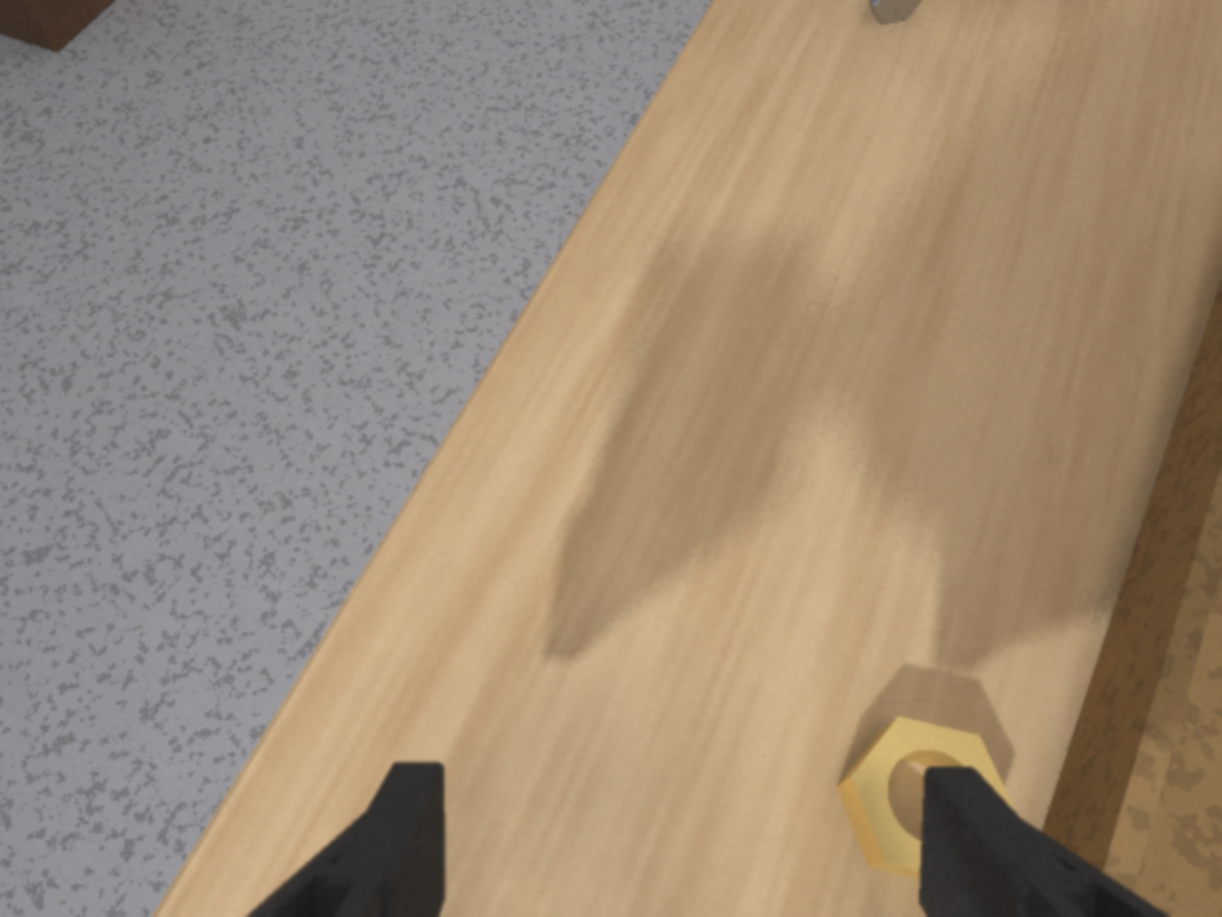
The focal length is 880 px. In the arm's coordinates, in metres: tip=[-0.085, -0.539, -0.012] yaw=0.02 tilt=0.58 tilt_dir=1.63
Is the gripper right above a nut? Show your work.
Nut: pixel (871, 788)
Where the gripper would land: (670, 859)
Error right in the picture ≈ 0.036 m
Error up in the picture ≈ 0.011 m
Picture right, in the arm's axes = (cos(yaw), sin(yaw)) = (cos(0.02), sin(0.02)) = (1.000, 0.020)
Picture up, in the arm's axes = (-sin(yaw), cos(yaw)) = (-0.020, 1.000)
Move = error right · picture right + error up · picture up = 0.036 · (1.000, 0.020) + 0.011 · (-0.020, 1.000) = (0.036, 0.012) m
Goal = tip + move = (-0.085, -0.539) + (0.036, 0.012) = (-0.049, -0.527) m
Distance to move = √(0.036² + 0.012²) = 0.038 m
Lined up (within 0.02 m)? 0.038 ≥ 0.02, so no
